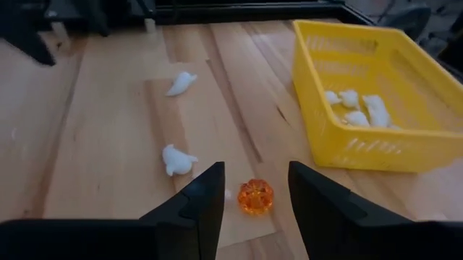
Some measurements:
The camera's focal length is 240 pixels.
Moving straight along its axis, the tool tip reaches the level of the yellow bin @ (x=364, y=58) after 17 cm.
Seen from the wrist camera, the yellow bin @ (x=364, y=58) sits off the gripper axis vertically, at 4 cm up.
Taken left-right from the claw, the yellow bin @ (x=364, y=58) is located 13 cm right.
